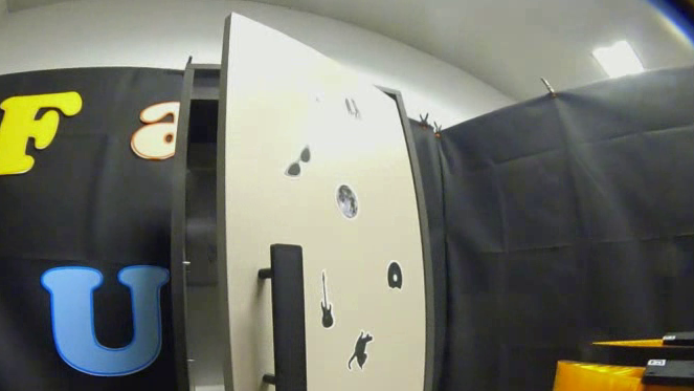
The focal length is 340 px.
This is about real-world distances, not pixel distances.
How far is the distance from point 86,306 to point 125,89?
29.76 inches

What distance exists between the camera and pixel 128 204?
0.74m

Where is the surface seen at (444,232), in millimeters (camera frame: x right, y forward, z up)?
(433, 1435, -163)

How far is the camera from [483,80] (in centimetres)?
250.1

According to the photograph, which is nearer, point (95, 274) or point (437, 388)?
point (95, 274)

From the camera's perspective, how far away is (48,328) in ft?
1.60

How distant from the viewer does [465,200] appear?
144.8 cm

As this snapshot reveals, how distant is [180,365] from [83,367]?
50.1 cm

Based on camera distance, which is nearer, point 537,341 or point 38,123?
point 38,123

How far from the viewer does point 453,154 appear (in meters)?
1.57

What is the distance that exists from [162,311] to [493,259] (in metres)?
1.21

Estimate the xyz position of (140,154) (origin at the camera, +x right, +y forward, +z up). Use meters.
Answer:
(-0.556, 0.807, 0.160)

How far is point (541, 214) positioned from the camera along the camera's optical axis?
46.09 inches

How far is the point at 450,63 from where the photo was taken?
235.2cm

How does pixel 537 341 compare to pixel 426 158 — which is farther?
pixel 426 158

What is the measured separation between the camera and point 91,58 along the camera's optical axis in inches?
33.63

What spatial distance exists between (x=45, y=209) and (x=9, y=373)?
0.49m
